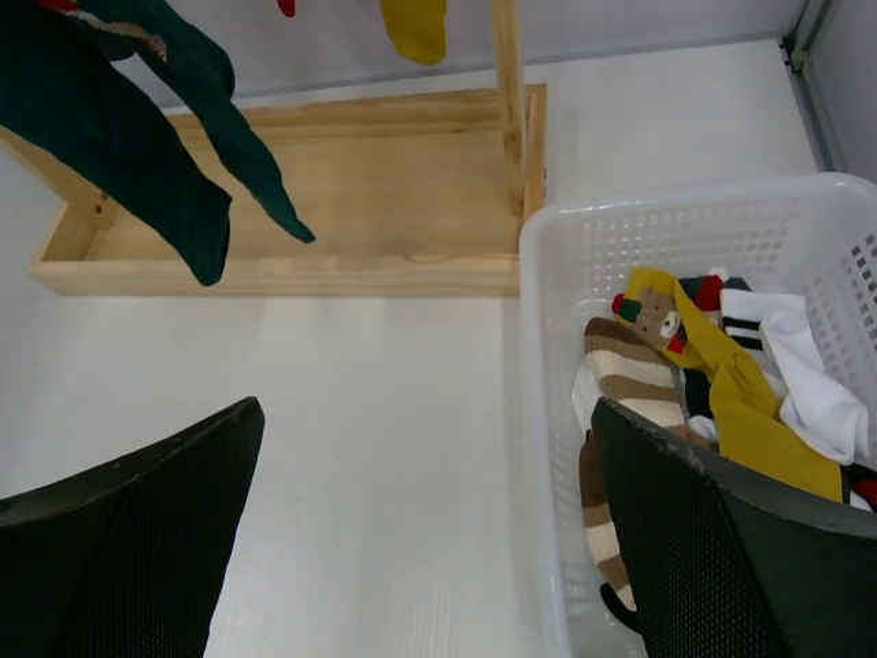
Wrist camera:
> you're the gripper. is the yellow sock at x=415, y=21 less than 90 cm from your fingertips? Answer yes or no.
Yes
